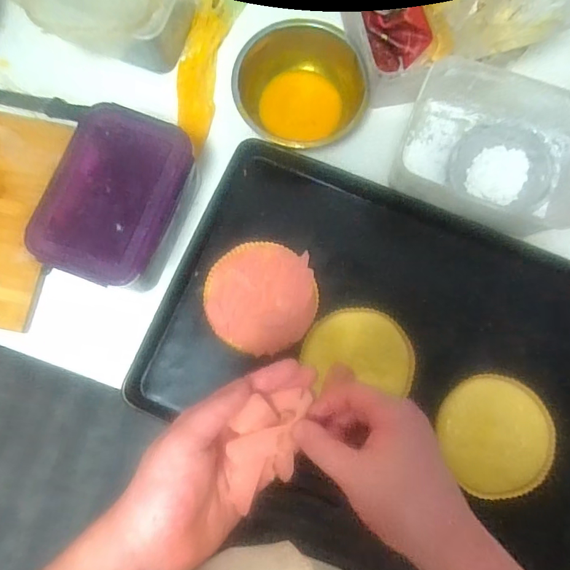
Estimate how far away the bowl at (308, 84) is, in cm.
66.0
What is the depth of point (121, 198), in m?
0.551
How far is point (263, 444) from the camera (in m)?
0.349
